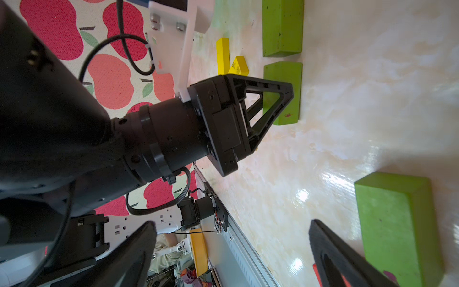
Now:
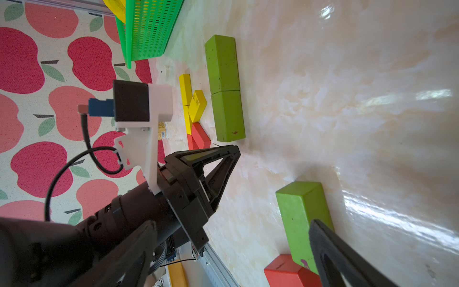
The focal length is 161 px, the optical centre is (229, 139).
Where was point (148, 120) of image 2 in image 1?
moved
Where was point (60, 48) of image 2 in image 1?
[94, 13]
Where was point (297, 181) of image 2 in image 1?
[384, 172]
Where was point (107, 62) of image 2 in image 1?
[138, 30]
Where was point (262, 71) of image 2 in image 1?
[347, 20]
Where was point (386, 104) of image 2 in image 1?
out of view
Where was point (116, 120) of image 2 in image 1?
moved
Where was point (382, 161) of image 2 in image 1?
out of view
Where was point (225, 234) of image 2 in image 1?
[256, 216]
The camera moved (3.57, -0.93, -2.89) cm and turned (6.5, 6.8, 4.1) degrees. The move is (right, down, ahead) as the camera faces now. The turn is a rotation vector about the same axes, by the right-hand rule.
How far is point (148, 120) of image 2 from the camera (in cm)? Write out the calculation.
Match in image 1: it moved, so can't triangulate
Estimated depth ≈ 13.9 cm
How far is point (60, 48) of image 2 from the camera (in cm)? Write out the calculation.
Match in image 1: (94, 13)
Lens distortion: small, but non-square pixels can throw off triangulation
Estimated depth ≈ 56.5 cm
